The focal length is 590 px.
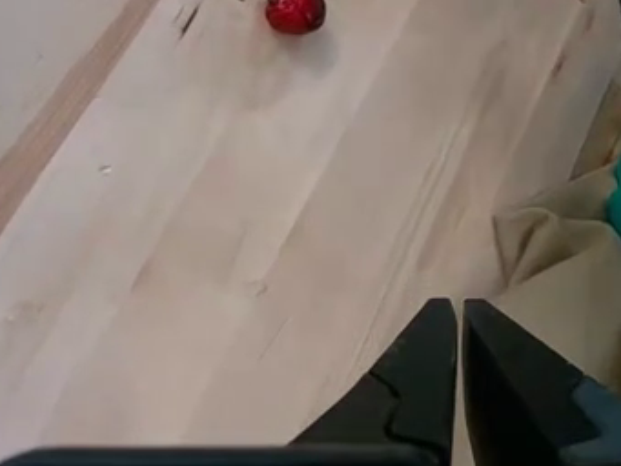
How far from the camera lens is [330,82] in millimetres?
255

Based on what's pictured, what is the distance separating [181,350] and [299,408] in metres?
0.057

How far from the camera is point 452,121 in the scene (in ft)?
0.932

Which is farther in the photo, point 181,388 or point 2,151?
point 181,388

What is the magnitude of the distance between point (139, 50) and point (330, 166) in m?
0.086

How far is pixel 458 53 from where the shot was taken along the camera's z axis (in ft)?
0.929

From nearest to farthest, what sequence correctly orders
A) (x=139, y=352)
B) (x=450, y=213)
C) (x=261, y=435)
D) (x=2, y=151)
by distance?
(x=2, y=151)
(x=139, y=352)
(x=261, y=435)
(x=450, y=213)

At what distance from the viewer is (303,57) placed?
25.0 cm

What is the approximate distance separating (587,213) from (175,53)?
0.777ft

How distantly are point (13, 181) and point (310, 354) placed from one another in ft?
0.417

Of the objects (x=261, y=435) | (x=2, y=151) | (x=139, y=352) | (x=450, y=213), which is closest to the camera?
(x=2, y=151)

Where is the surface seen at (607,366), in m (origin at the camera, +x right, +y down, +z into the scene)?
(0.161, 0.073, 0.299)

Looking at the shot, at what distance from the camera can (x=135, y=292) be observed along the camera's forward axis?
8.95 inches

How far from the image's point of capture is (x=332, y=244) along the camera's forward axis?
0.259m

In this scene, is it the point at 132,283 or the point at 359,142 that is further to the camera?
the point at 359,142

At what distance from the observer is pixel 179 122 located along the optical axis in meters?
0.230

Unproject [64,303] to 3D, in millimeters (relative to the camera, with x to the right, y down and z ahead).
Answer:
(-82, 24, 218)

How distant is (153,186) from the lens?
22.8 cm

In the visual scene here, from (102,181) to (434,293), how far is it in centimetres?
15.4

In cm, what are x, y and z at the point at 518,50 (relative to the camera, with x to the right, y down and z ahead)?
(11.1, -9.8, 30.0)

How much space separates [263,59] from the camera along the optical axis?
0.243m

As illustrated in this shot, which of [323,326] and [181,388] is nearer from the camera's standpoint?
[181,388]

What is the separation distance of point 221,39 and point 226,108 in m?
0.026
